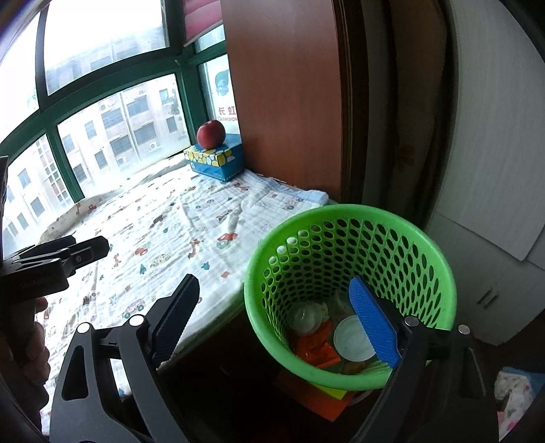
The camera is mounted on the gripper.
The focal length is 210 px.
[request] Is distance camera to the bed at <164, 231> smaller than 90 centimetres?
[reply] yep
[request] Is distance camera to the white lid at <353, 340> smaller than 70 centimetres?
[reply] yep
[request] Is distance camera to point <120, 92> smaller than 100 centimetres?
[reply] yep
